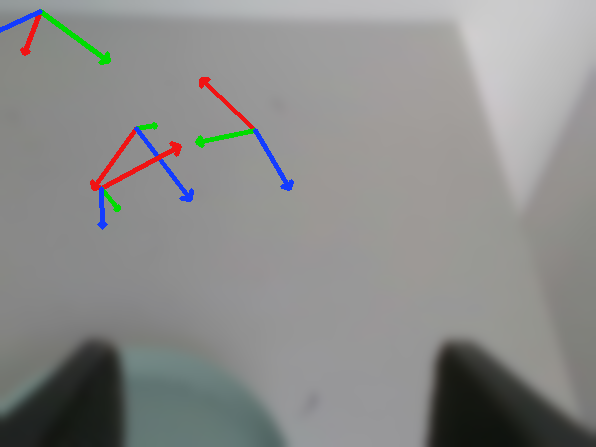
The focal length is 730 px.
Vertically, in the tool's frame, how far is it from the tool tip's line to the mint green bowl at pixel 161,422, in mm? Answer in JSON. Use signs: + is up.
{"up_mm": -204}
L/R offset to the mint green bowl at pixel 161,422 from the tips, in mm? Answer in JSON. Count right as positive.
{"right_mm": -55}
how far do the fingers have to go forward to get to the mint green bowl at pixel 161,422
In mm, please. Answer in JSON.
{"value_mm": 257}
